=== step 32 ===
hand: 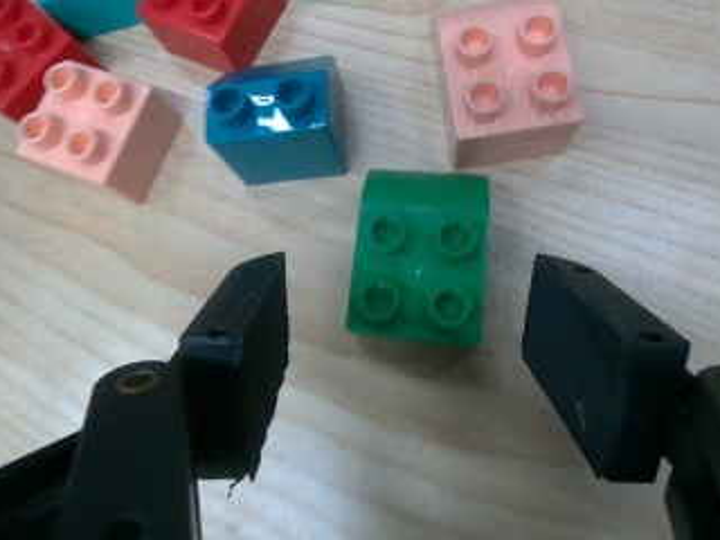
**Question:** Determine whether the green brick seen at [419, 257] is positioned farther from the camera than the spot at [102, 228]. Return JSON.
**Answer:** {"estimate": false}

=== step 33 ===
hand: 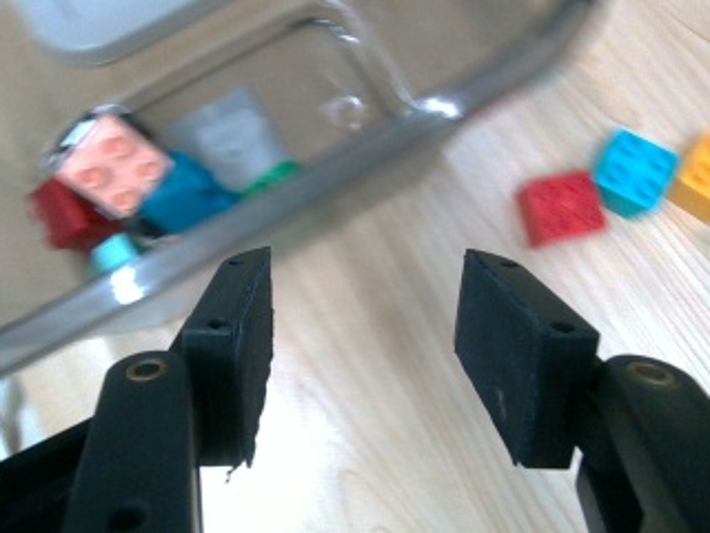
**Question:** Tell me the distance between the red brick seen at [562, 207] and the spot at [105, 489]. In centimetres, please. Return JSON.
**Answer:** {"estimate_cm": 23.3}

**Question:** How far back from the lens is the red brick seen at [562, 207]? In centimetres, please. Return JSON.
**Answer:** {"estimate_cm": 23.8}

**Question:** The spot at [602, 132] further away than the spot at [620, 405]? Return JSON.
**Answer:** {"estimate": true}

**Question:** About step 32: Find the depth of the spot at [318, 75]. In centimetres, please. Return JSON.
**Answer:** {"estimate_cm": 12.0}

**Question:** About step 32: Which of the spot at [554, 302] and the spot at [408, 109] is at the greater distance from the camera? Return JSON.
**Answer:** {"estimate": "spot at [408, 109]"}

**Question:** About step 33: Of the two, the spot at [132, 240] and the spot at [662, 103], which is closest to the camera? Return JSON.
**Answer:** {"estimate": "spot at [132, 240]"}

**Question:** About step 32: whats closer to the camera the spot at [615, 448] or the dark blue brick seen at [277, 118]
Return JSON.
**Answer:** {"estimate": "spot at [615, 448]"}

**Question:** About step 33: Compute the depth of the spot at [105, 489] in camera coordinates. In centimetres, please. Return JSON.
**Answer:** {"estimate_cm": 4.8}

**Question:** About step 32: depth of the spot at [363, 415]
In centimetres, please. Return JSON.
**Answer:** {"estimate_cm": 13.0}

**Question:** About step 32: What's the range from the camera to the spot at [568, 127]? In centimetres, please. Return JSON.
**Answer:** {"estimate_cm": 12.1}

